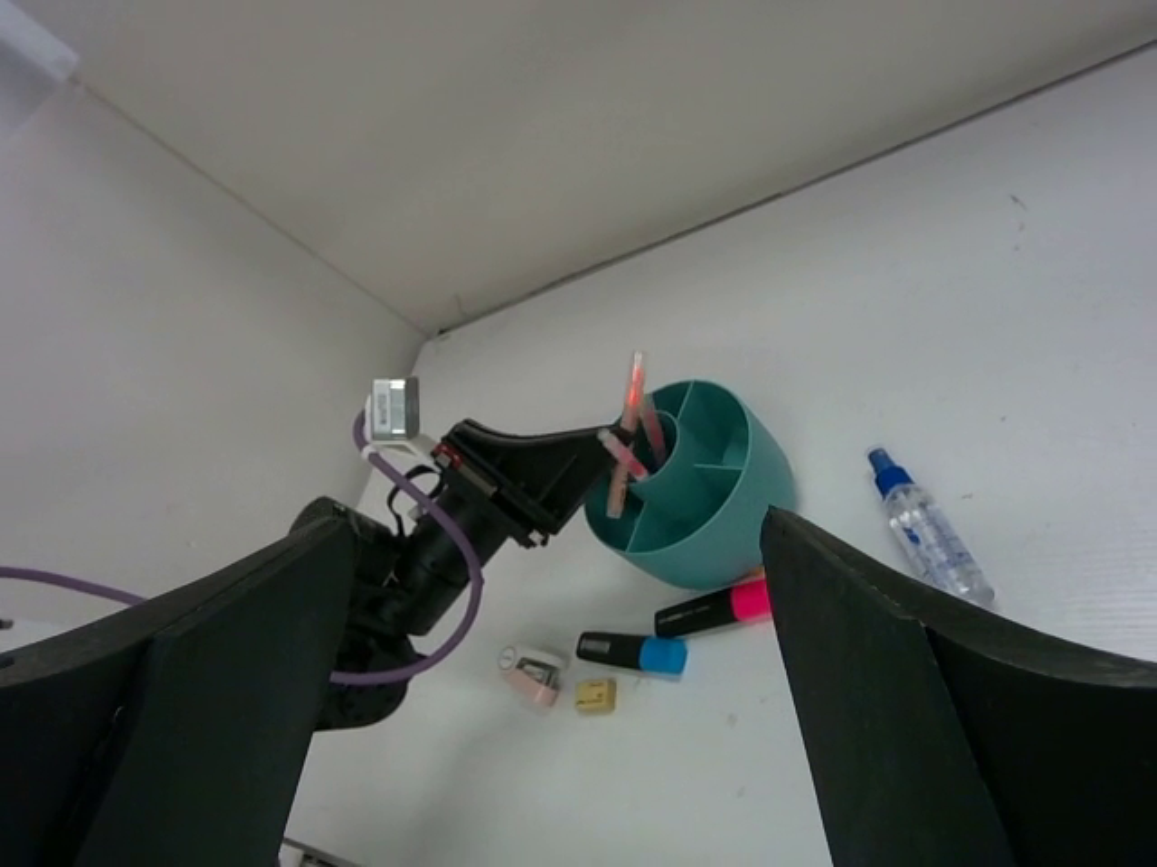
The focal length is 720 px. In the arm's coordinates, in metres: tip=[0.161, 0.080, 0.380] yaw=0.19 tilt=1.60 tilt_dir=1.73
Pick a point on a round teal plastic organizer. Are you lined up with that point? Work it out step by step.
Round teal plastic organizer: at (716, 504)
Where the gripper would land if lowered straight down: (1019, 850)
Offset right in the picture ≈ -0.103 m
Offset up in the picture ≈ 0.231 m
Picture right, in the arm's axes = (cos(yaw), sin(yaw)) = (cos(0.19), sin(0.19)) = (0.982, 0.189)
Picture up, in the arm's axes = (-sin(yaw), cos(yaw)) = (-0.189, 0.982)
Move = offset right × picture right + offset up × picture up = -0.103 × (0.982, 0.189) + 0.231 × (-0.189, 0.982) = (-0.145, 0.207) m
New position = tip + move = (0.161, 0.080) + (-0.145, 0.207) = (0.016, 0.287) m
Length of the move = √((-0.145)² + 0.207²) = 0.253 m
Lined up (within 0.02 m)? 0.253 ≥ 0.02, so no
